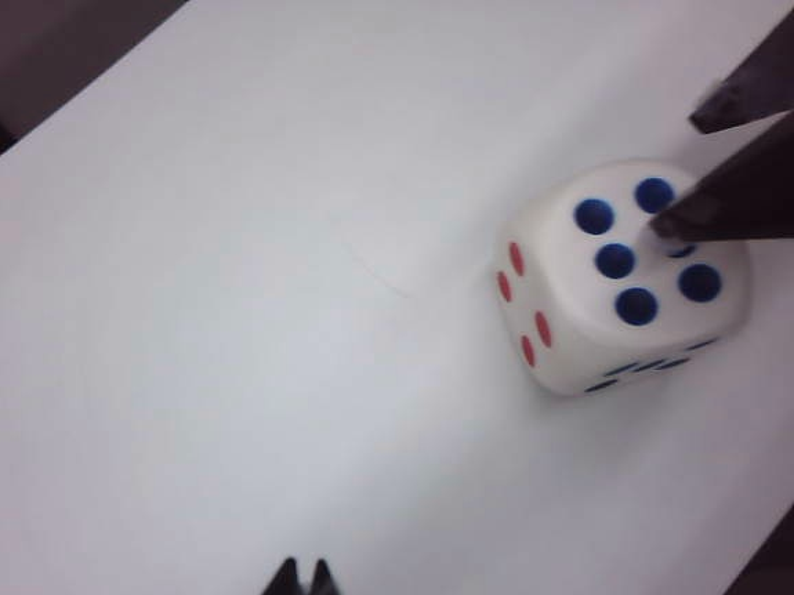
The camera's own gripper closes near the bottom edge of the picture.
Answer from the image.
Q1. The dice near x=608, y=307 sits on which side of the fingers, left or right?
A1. right

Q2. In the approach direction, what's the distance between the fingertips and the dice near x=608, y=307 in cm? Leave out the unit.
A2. 14.0

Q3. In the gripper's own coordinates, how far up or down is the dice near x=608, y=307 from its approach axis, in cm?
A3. down by 2.3

